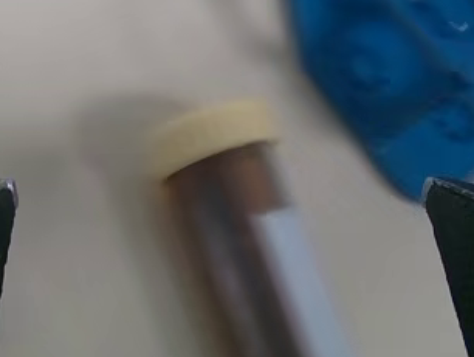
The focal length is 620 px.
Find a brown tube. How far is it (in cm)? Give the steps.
Location: (234, 216)
Edges: (225, 340), (329, 302)
Apparent size = √((329 − 225)² + (340 − 302)²) = 111 px
Physical size ≈ 2.8 cm
Depth = focal length × physical size / apparent size = 620 × 2.8 / 111 = 15.6 cm
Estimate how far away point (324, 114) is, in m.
0.198
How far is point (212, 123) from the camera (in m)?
0.157
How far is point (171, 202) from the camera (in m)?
0.163
